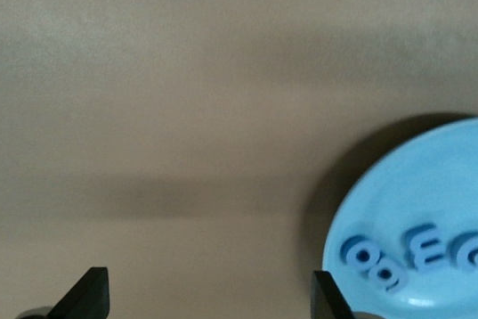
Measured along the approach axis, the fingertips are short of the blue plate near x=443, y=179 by 88 mm.
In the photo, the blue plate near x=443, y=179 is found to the right of the gripper.
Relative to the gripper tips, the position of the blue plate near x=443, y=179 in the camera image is higher.
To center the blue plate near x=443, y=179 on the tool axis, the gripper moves 163 mm right and 38 mm up.
